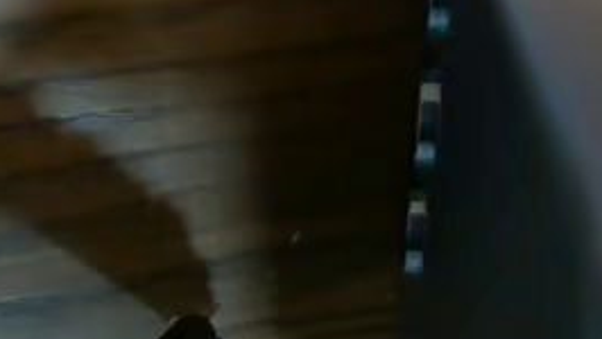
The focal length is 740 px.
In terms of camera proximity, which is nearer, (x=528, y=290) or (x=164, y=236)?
(x=528, y=290)

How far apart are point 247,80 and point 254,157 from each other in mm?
11

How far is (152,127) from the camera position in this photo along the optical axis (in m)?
0.085

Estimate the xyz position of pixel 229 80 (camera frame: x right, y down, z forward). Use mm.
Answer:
(-8, -11, 86)

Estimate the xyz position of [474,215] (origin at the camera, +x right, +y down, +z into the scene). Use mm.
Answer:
(16, 4, 69)

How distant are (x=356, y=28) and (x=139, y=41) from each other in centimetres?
2.7

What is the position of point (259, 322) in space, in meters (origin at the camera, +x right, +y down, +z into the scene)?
(-0.006, 0.022, 0.111)

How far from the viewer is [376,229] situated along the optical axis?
113mm

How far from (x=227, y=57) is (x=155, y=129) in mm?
12

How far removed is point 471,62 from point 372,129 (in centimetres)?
3.3

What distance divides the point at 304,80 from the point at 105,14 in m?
0.026

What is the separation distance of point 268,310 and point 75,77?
4.8cm

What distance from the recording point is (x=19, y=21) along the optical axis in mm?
72

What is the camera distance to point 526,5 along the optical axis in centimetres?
5.9

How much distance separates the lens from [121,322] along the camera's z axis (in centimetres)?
9.8

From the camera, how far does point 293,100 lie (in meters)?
0.092

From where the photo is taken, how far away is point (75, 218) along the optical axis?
0.087 meters

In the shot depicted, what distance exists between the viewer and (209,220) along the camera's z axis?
96 mm

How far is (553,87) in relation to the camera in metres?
0.051

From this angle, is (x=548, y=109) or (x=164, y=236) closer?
(x=548, y=109)
